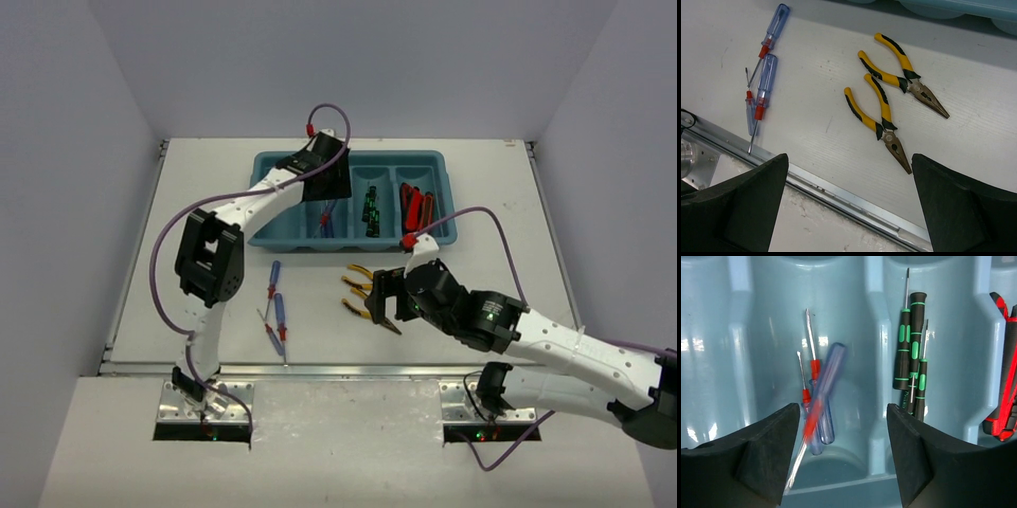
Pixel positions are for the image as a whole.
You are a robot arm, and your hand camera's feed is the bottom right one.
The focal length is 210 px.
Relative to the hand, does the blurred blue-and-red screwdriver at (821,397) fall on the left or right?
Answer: left
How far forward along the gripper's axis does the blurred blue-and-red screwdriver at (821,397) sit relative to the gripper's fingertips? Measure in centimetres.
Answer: 5.4 centimeters
